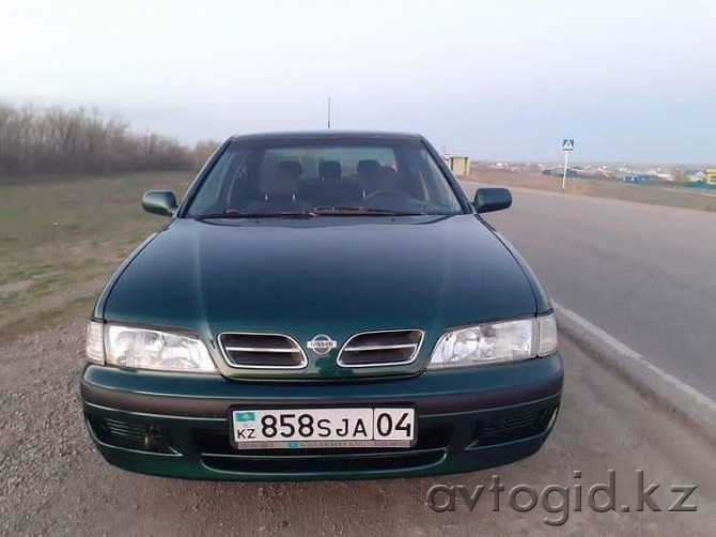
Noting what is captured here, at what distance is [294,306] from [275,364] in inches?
8.4

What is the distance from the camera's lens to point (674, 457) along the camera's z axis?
276 cm

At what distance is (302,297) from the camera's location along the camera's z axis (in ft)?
6.97

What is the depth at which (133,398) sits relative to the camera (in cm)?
202

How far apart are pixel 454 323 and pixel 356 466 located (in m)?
0.61

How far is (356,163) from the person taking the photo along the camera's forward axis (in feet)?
12.1

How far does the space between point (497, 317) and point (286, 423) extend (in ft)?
2.77

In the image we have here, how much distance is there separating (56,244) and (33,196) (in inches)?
686

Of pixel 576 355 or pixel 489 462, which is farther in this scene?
pixel 576 355

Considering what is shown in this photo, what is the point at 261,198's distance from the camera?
11.1ft

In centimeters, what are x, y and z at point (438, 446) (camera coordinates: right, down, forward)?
(29, 63, 207)

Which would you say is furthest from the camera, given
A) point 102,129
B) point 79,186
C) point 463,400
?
point 102,129

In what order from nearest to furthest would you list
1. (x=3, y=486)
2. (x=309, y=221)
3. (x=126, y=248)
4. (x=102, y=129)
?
(x=3, y=486) → (x=309, y=221) → (x=126, y=248) → (x=102, y=129)

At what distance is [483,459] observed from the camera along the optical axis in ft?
6.93

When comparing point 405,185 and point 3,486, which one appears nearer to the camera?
point 3,486

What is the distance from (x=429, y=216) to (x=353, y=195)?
482 millimetres

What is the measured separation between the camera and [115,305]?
2.19m

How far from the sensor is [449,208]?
3393 millimetres

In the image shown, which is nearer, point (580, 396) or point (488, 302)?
point (488, 302)

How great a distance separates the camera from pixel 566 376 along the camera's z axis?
371 centimetres

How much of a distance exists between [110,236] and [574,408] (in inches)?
445

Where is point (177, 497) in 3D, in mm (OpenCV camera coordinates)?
(-739, 940, 2408)

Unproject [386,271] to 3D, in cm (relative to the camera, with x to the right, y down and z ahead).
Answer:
(11, 1, 234)
